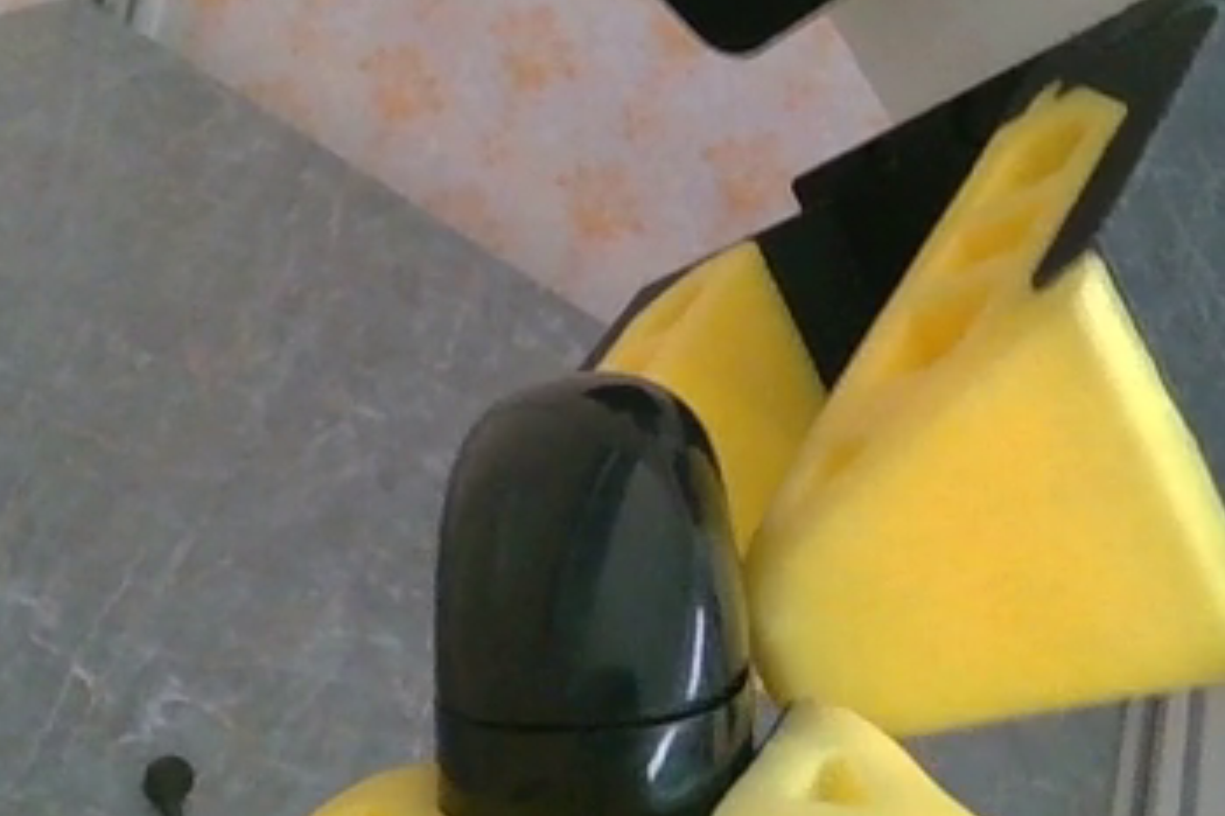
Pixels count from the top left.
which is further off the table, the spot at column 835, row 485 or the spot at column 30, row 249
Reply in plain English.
Of the spot at column 835, row 485 and the spot at column 30, row 249, the spot at column 835, row 485 is higher.
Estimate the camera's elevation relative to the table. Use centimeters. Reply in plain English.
The camera is 41.0 centimetres above the table.
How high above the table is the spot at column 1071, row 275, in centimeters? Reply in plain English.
Measured up from the table, the spot at column 1071, row 275 is at 37.0 centimetres.
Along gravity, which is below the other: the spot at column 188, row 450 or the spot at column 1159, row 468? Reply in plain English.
Of the spot at column 188, row 450 and the spot at column 1159, row 468, the spot at column 188, row 450 is lower.
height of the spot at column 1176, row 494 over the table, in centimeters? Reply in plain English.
Measured up from the table, the spot at column 1176, row 494 is at 36.1 centimetres.
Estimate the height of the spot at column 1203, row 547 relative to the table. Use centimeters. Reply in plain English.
Measured up from the table, the spot at column 1203, row 547 is at 35.8 centimetres.
